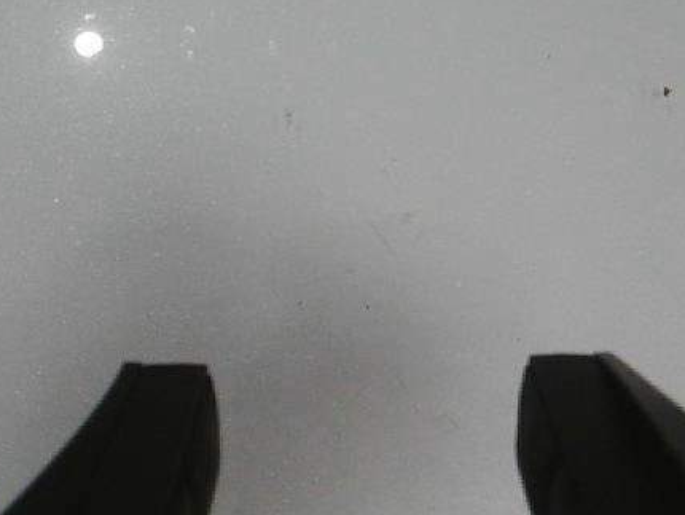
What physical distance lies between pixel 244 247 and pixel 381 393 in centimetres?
7.5

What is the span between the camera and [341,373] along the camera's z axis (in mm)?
289

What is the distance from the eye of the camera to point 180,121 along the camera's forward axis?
31.2 cm

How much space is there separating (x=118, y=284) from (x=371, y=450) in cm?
11.1

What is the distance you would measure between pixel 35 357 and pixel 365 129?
0.150 m

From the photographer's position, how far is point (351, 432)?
284 mm

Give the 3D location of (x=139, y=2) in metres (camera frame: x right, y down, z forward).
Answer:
(-0.085, -0.107, 0.324)

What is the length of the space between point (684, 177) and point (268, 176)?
16.2 cm

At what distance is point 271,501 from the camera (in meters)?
0.279

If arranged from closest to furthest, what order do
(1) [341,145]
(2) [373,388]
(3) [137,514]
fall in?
(3) [137,514] < (2) [373,388] < (1) [341,145]

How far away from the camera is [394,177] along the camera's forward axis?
30.6 cm

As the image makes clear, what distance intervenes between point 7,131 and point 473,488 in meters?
0.223

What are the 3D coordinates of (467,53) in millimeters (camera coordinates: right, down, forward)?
(51, -84, 318)

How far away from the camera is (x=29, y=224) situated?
303 mm

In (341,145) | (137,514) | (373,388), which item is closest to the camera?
(137,514)

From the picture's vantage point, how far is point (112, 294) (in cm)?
29.6

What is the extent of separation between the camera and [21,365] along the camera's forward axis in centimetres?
29.1

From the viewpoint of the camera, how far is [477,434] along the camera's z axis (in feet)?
0.930

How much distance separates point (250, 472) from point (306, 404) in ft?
0.098

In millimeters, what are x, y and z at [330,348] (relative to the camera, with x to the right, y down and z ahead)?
(-4, 33, 291)

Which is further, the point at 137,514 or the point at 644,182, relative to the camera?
the point at 644,182

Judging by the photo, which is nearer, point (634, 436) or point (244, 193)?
point (634, 436)

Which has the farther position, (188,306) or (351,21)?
(351,21)
